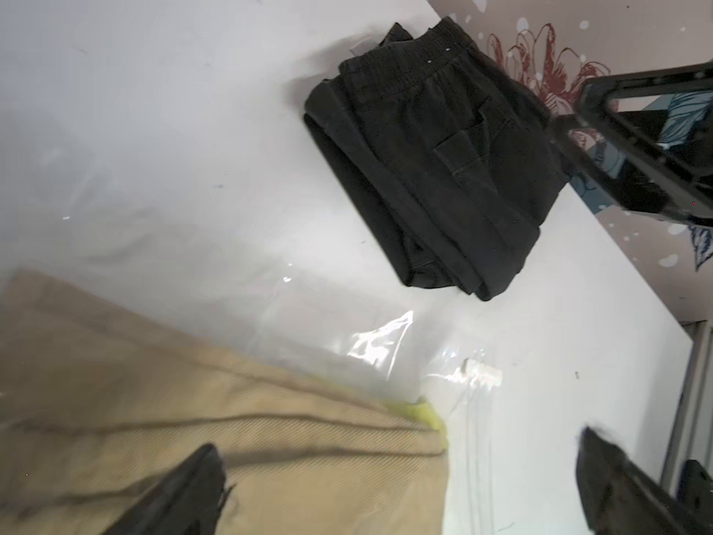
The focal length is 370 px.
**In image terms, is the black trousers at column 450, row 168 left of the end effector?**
no

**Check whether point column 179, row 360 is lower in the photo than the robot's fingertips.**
no

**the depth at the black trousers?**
about 35.9 centimetres

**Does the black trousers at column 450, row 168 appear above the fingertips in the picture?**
yes

